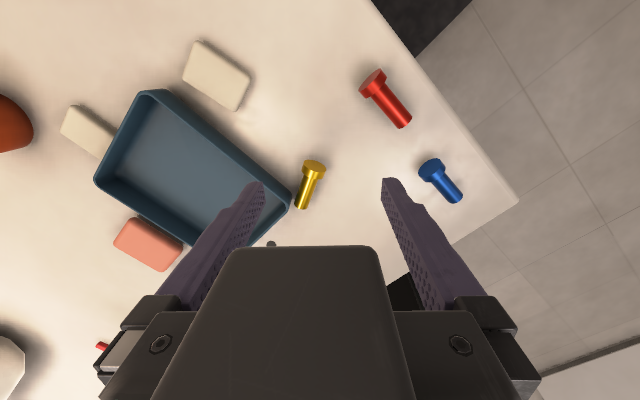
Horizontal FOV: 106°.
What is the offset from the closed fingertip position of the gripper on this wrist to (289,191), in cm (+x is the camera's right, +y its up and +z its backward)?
(-3.4, 0.2, -9.1)

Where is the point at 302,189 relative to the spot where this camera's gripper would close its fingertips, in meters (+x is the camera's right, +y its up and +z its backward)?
(-0.019, 0.004, -0.078)

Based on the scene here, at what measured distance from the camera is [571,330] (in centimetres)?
162.7

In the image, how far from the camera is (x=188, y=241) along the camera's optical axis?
0.269 meters

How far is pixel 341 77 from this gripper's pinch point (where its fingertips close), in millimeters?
111

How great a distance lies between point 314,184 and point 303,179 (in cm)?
1.2

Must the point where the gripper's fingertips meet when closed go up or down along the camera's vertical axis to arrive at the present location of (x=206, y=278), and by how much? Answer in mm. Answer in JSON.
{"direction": "down", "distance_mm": 36}

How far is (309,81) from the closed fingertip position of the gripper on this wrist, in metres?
0.109

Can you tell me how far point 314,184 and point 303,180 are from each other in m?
0.012

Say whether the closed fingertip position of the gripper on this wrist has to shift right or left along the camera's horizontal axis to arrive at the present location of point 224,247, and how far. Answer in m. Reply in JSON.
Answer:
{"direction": "left", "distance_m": 0.043}

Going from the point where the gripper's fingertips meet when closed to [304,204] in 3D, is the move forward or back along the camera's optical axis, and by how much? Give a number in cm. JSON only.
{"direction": "forward", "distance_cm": 8.7}

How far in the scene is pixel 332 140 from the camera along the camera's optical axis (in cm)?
23.8

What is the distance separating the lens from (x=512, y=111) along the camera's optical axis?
3.274 feet

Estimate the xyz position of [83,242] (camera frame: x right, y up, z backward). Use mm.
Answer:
(-304, -55, -311)

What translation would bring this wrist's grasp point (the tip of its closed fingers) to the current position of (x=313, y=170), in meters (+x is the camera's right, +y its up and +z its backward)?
(-0.008, 0.021, -0.060)

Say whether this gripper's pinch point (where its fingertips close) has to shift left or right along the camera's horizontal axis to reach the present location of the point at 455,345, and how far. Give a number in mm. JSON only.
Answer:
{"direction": "right", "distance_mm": 28}

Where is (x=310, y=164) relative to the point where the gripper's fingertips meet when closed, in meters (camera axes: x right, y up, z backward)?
(-0.011, 0.028, -0.068)

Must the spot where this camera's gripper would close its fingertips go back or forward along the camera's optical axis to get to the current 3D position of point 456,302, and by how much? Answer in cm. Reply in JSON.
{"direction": "back", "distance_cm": 9.5}

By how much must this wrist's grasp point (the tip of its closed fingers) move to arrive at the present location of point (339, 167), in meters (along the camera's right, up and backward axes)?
(0.019, 0.027, -0.083)

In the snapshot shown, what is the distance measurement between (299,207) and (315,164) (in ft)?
0.163
